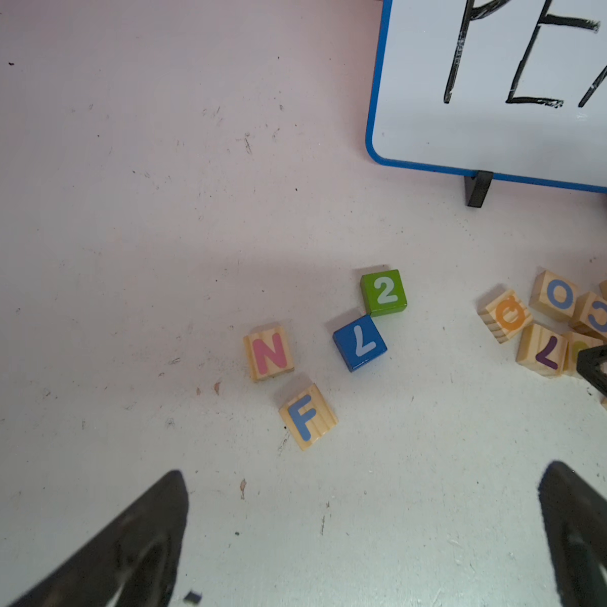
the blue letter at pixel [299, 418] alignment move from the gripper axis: 3 cm to the left, 8 cm down
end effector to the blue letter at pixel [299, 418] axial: 10 cm
